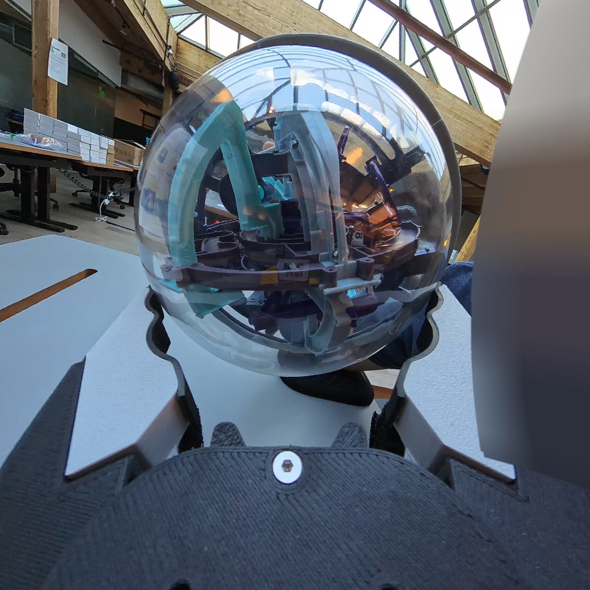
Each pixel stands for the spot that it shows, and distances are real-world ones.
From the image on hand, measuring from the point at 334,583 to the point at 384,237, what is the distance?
0.300ft

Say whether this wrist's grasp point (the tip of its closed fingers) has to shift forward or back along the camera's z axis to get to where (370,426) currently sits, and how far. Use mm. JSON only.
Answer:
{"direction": "forward", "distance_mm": 240}

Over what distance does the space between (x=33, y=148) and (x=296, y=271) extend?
2.812 m

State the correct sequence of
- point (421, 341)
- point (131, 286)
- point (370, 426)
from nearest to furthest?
point (421, 341) < point (370, 426) < point (131, 286)

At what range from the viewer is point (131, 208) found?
14.569 ft

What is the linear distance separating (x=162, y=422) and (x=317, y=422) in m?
0.344

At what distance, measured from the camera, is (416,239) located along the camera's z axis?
9.8cm

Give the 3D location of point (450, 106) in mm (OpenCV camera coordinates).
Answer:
(2614, -3155, 4149)

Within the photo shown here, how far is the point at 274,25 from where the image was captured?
3.349 meters

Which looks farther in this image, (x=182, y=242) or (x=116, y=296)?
(x=116, y=296)

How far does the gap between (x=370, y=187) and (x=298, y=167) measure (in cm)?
2.7

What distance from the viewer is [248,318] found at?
4.00 inches

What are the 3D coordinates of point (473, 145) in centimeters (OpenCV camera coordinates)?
(320.4, -269.5, 445.3)

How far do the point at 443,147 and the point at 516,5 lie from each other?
6953 mm

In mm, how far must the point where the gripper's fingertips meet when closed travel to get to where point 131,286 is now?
511

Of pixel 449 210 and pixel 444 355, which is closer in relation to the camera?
pixel 444 355

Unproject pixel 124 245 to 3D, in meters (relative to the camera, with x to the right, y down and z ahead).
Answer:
(-1.945, -0.571, 2.830)

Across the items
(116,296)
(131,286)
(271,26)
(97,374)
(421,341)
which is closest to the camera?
(97,374)

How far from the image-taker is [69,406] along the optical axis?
0.216 ft

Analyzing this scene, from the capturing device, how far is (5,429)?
22.6 centimetres

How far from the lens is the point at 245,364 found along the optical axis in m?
0.117

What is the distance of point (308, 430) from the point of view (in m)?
0.343

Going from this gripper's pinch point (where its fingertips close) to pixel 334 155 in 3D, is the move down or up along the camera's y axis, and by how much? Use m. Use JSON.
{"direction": "up", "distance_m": 0.034}

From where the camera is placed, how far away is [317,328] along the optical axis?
0.103m

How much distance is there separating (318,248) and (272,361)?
5.6 cm

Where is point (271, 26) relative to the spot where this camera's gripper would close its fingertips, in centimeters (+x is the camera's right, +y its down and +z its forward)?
(-32.1, -361.1, 319.4)

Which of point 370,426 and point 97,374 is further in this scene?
point 370,426
